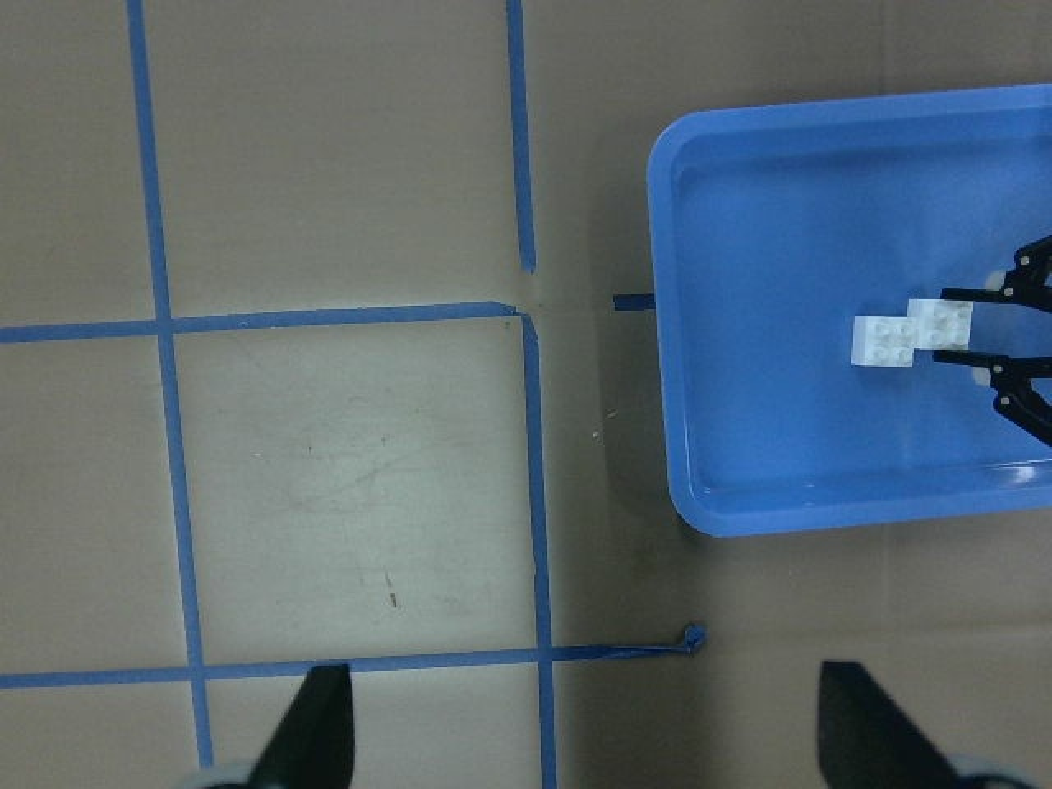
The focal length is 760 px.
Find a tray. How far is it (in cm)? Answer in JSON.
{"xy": [801, 217], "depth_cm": 50.1}
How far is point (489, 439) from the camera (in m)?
0.513
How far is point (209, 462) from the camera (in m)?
0.511
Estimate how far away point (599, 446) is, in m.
0.515
